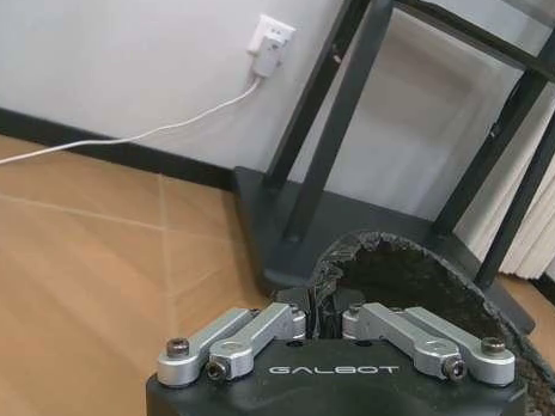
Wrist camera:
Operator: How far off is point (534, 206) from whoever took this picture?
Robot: About 1.314 meters.
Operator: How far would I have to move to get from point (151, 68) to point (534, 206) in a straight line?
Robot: About 1.088 meters.
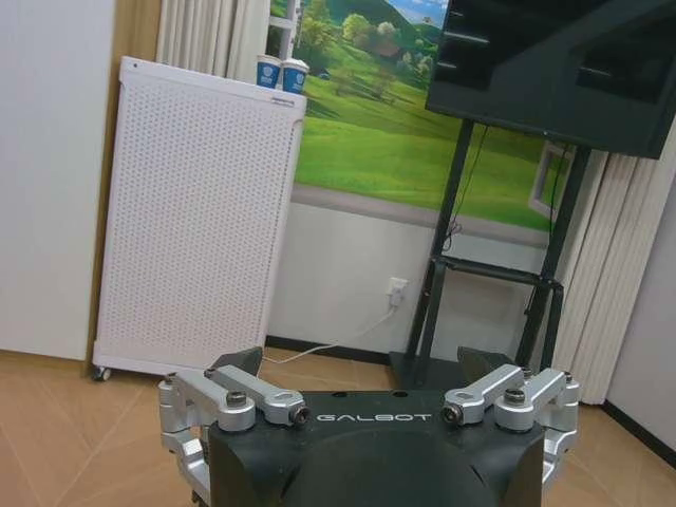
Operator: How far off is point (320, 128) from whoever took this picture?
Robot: About 1.759 meters.
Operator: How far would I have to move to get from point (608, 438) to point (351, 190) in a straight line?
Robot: About 1.518 meters.
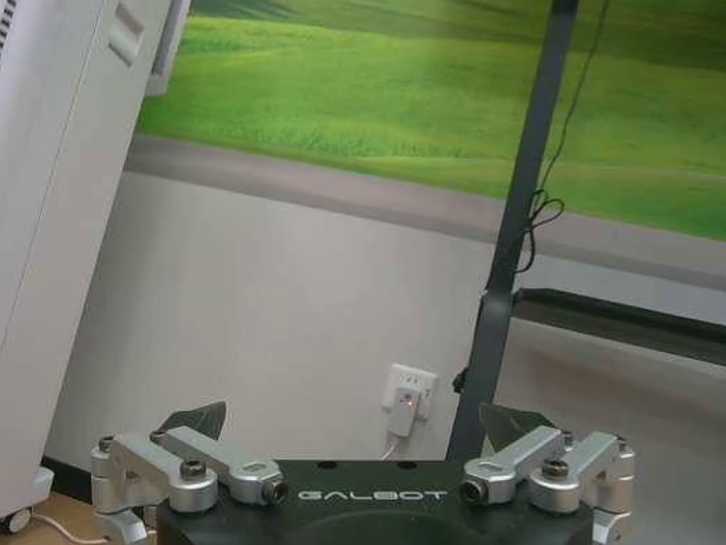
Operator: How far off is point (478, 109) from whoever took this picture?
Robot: About 1.044 meters.
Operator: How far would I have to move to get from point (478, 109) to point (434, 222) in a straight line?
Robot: About 0.231 meters.
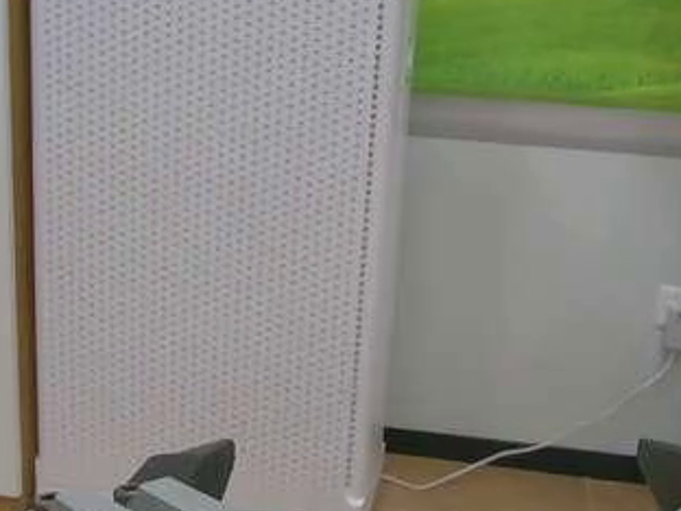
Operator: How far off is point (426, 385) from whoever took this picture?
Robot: About 1.823 meters.
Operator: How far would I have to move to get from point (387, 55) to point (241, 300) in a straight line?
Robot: About 0.428 meters.
